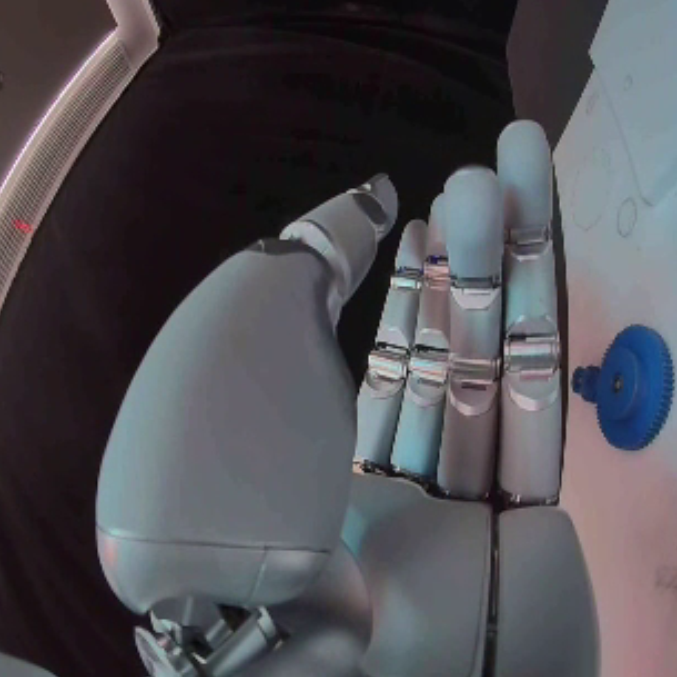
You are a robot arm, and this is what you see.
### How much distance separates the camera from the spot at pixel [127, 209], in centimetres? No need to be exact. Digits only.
76

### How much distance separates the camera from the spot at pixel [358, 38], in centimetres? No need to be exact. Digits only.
83

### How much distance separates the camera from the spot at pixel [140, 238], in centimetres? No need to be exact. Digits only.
72

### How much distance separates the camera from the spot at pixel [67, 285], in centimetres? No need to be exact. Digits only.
72

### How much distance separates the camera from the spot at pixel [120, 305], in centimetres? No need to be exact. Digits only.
68

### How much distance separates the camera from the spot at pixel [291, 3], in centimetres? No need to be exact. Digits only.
85

